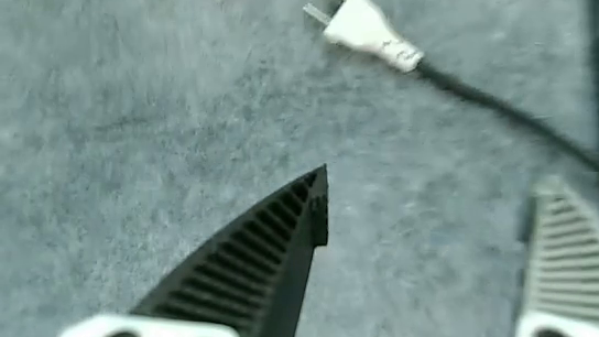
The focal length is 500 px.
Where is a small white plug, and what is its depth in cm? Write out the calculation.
Location: (358, 26)
Edges: (346, 45), (382, 12)
Apparent span = √((382 − 346)² + (45 − 12)²) = 49 px
True span ≈ 2.0 cm
Depth = focal length × true span / apparent span = 500 × 2.0 / 49 = 20.4 cm
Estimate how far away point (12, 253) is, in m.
0.228
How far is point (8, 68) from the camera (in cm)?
24.0
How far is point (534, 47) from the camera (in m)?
0.202
